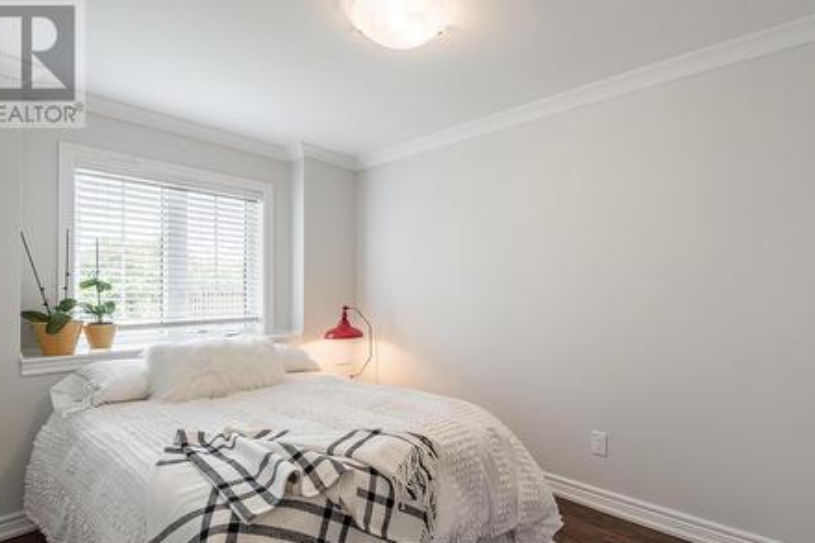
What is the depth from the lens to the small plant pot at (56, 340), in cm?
241.3
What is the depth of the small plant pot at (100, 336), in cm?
257.4
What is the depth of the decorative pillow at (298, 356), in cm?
295.7
